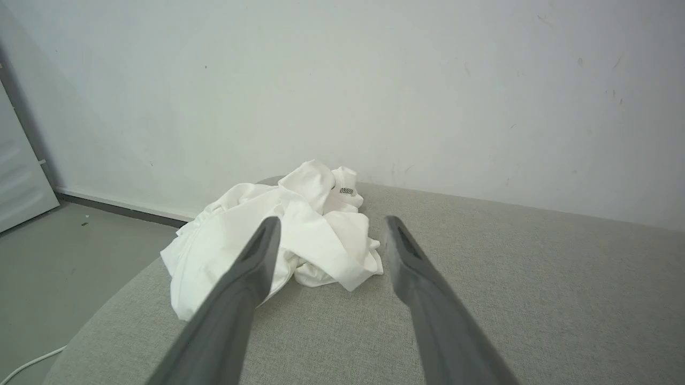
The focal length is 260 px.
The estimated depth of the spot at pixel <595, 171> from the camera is 53.2 cm.
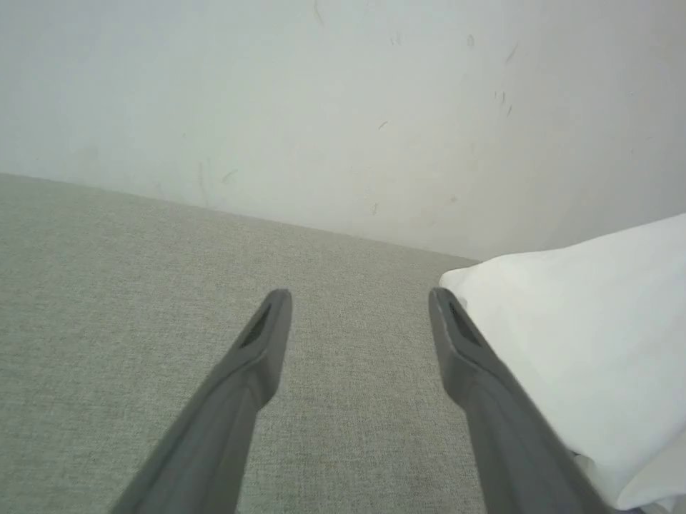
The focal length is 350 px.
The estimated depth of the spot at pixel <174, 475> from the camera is 5.7 cm.
